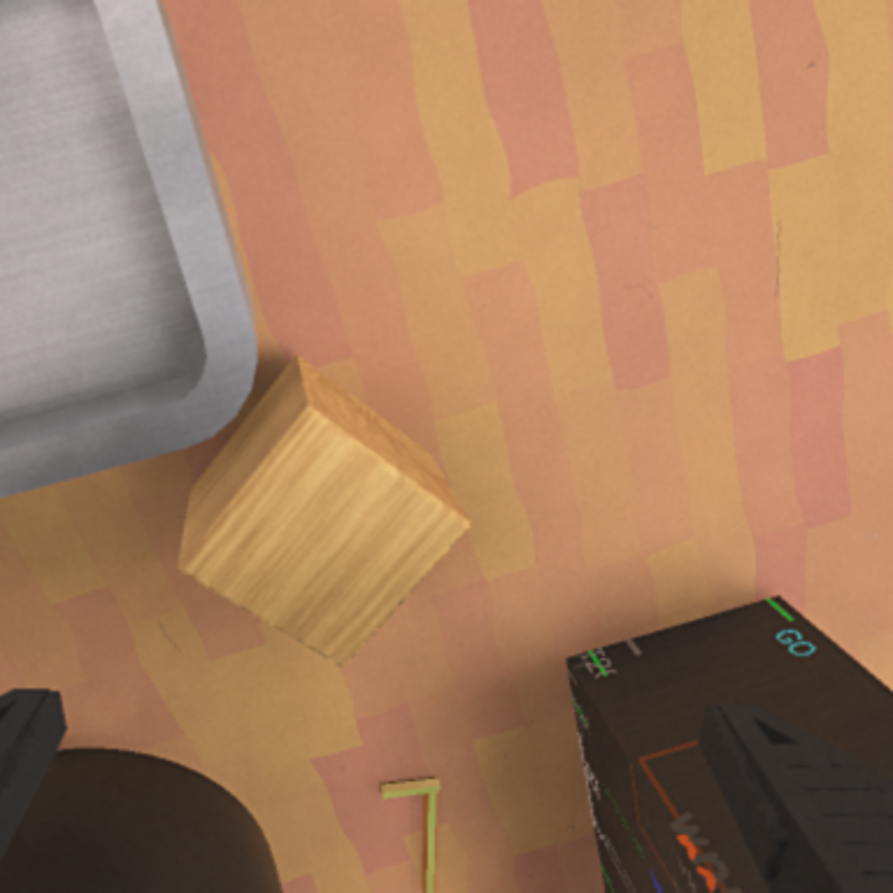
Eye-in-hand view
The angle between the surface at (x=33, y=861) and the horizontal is 88 deg.
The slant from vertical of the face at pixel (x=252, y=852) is 9 deg.
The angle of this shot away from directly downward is 25 deg.
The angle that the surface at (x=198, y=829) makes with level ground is 84 deg.
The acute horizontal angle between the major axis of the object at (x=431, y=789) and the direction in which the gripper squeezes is 89 deg.
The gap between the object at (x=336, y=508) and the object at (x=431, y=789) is 5.5 cm.
